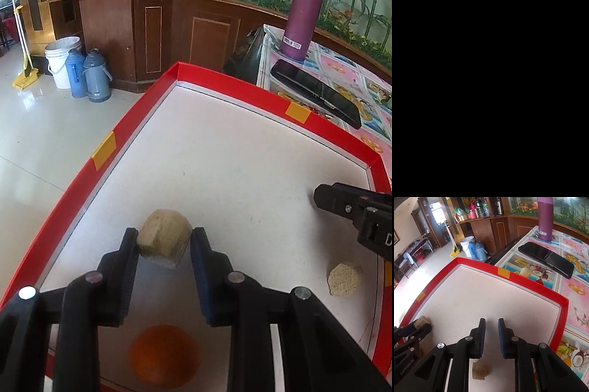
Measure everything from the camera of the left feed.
Operator: Let me know the depth of the beige peeled coconut @ (164, 242). No need to be exact.
Robot: 11 centimetres
Operator: Let me know the depth of the red-rimmed tray @ (108, 147). No need to be exact.
Robot: 14 centimetres
Operator: Quick check: the beige peeled coconut @ (164, 242) wider than 4 centimetres? Reply YES or NO.
Robot: NO
